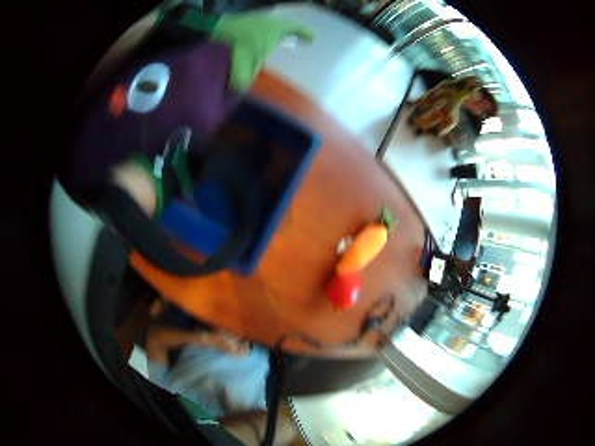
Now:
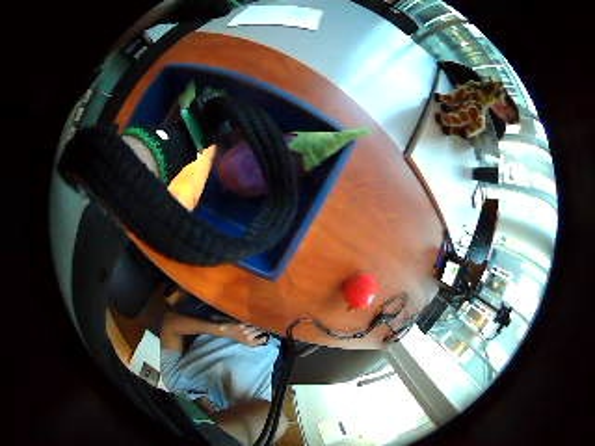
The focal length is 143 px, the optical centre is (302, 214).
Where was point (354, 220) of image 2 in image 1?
[329, 219]
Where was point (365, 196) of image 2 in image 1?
[339, 196]
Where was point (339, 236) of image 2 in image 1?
[315, 236]
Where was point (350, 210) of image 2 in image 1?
[325, 210]
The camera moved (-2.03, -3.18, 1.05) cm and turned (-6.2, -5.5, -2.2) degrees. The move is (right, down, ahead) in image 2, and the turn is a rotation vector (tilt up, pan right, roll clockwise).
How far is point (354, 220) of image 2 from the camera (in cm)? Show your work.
Same point in image 1: (329, 219)
Lens distortion: small
Without the rotation = (329, 219) rotated by (6.2, 5.5, 2.2) degrees = (344, 205)
Parallax in y = 205 − 220 = -15 px
Pixels from centre = 205 − 214 = -9 px
Depth = (focal length × move down − pixels from centre × move ahead) ÷ parallax = (143 × (-3.18) − (-9) × 1.05) ÷ (-15) = (-454.74 − (-9.45)) ÷ (-15) = -445.29 ÷ (-15) = 29.7 cm
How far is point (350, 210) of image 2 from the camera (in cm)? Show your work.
Same point in image 1: (325, 210)
Lens distortion: small
Without the rotation = (325, 210) rotated by (6.2, 5.5, 2.2) degrees = (340, 195)
Parallax in y = 195 − 210 = -15 px
Pixels from centre = 195 − 214 = -19 px
Depth = (focal length × move down − pixels from centre × move ahead) ÷ parallax = (143 × (-3.18) − (-19) × 1.05) ÷ (-15) = (-454.74 − (-19.95)) ÷ (-15) = -434.79 ÷ (-15) = 29.0 cm
